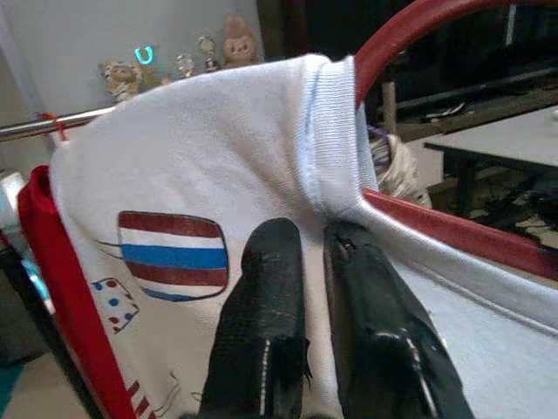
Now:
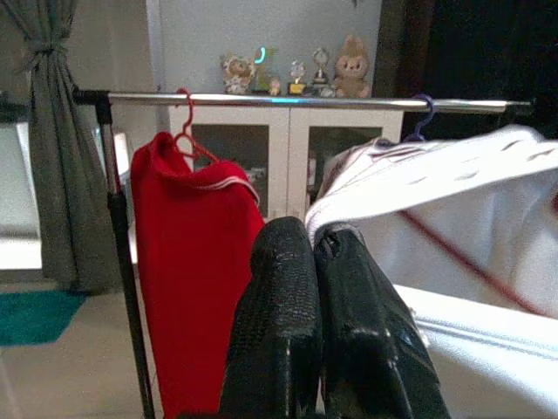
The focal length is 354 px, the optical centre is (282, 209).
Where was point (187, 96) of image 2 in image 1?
[53, 121]
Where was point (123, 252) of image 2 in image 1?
[35, 311]
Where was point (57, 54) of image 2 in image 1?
out of view
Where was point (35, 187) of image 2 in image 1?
out of view
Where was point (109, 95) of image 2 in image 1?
out of view
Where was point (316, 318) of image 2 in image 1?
on the gripper
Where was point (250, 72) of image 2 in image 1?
[136, 76]
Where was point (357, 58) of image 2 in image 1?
[243, 38]
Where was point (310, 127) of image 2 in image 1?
hidden
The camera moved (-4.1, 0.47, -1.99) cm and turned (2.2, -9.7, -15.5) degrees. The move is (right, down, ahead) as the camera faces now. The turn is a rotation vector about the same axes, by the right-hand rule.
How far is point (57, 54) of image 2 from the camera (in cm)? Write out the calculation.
Match in image 1: out of view, so can't triangulate
Depth: about 109.3 cm
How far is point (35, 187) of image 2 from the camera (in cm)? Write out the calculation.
Match in image 1: out of view, so can't triangulate
Depth: about 117.3 cm
